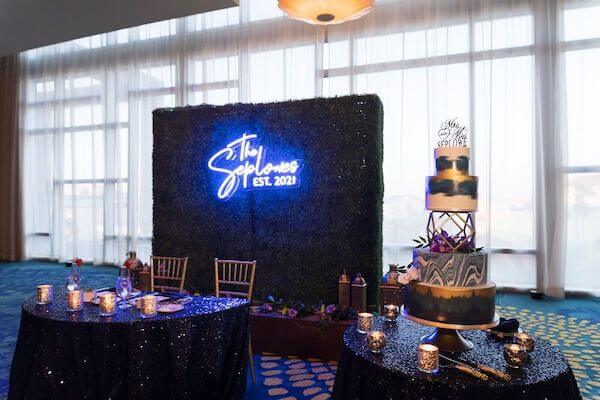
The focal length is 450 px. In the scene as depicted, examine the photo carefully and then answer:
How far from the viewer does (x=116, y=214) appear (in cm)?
934

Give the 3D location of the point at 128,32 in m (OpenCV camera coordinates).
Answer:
(-3.58, -3.49, 9.34)

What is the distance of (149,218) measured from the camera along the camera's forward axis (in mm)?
8969

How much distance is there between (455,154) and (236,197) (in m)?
3.86

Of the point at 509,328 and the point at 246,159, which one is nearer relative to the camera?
the point at 509,328

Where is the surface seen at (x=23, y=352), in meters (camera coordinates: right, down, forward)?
(-1.65, 0.91, 2.68)

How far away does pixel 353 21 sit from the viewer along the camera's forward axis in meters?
7.70

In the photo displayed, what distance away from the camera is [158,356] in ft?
8.31

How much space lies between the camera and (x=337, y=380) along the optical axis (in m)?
2.20

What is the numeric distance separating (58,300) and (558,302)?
6.35 m

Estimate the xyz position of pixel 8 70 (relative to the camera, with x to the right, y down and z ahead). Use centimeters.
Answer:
(-676, -300, 1038)

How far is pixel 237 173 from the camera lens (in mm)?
5719

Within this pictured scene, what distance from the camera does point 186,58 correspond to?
8.80m

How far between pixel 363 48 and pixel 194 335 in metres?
6.35

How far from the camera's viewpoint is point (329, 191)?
17.3 ft

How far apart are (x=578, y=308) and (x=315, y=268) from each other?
3.69 meters

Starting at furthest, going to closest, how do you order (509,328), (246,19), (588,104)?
1. (246,19)
2. (588,104)
3. (509,328)

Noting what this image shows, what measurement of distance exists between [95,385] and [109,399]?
0.13 m

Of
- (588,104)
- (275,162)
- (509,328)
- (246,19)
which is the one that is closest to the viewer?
(509,328)

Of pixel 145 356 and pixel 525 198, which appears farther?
pixel 525 198

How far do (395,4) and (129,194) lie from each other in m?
6.18

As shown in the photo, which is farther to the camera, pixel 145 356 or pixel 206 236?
pixel 206 236

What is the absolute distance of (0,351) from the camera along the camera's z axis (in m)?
4.13
